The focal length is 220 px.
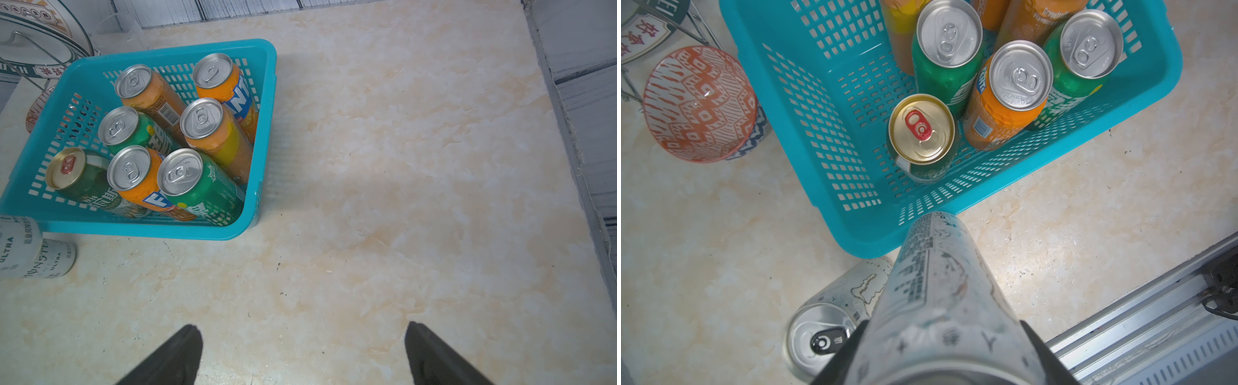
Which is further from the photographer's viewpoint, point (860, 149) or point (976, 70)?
point (860, 149)

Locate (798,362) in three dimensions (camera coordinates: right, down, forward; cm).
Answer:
(-9.6, 10.2, 14.8)

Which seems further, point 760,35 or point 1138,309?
point 1138,309

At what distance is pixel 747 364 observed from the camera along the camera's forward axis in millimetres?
284

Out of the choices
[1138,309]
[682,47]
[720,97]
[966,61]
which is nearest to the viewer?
[966,61]

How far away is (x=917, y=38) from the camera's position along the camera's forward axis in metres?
0.175

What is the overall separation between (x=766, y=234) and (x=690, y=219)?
9.7 centimetres

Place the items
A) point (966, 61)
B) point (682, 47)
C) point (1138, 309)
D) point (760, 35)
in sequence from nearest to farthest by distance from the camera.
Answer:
point (966, 61) → point (760, 35) → point (682, 47) → point (1138, 309)

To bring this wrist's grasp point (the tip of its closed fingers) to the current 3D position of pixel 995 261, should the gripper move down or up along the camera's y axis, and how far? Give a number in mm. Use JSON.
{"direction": "down", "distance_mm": 23}

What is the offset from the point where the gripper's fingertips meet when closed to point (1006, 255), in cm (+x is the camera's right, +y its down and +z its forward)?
(9.4, 1.7, 20.0)

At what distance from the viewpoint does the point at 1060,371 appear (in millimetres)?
62

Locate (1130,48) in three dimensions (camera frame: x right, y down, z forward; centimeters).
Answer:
(19.4, -14.7, 21.7)

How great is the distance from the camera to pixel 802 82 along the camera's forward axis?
22.9 centimetres

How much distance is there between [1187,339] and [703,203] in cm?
68.5

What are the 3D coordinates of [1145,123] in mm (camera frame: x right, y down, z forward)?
(290, -106, 301)

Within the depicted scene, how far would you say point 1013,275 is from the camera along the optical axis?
296 mm

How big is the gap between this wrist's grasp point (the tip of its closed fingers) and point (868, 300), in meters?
0.102

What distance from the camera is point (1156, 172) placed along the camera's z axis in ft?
0.993

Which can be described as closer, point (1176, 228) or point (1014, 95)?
point (1014, 95)

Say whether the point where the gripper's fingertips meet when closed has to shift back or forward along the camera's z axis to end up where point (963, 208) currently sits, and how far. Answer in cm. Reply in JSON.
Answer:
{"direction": "forward", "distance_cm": 9.4}

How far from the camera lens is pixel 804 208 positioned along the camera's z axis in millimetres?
286

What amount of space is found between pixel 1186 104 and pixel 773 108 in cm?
50.7

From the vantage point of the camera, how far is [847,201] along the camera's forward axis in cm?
21.0

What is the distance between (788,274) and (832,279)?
0.190 feet

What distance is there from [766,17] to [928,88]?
0.165 metres

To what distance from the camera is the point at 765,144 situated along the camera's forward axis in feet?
0.928

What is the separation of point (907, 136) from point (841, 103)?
0.165 meters
